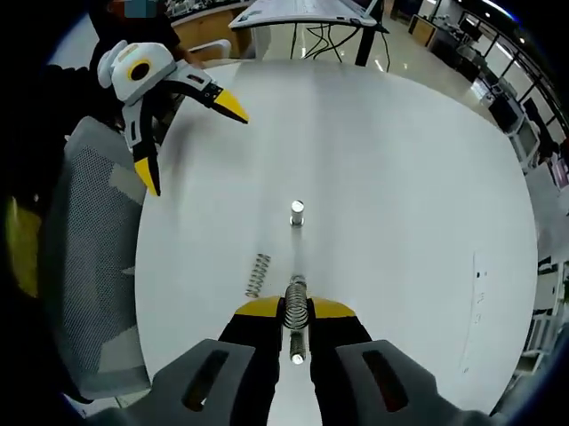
Prompt: Could you estimate how far point (228, 249) is from the camera?
Response: It's 21.9 centimetres away.

Prompt: Determine whether point (254, 264) is located at a distance greater than 40 centimetres from the camera.
Response: No

Prompt: Need the closer of point (299, 224) and point (343, 124) to the camera.
Response: Looks like point (299, 224).

Prompt: How far is point (257, 118) from me, looking through this camera?
Response: The depth is 27.5 centimetres.

Prompt: Give the depth of point (344, 170) relative to the camera.
Response: I'd estimate 24.8 centimetres.

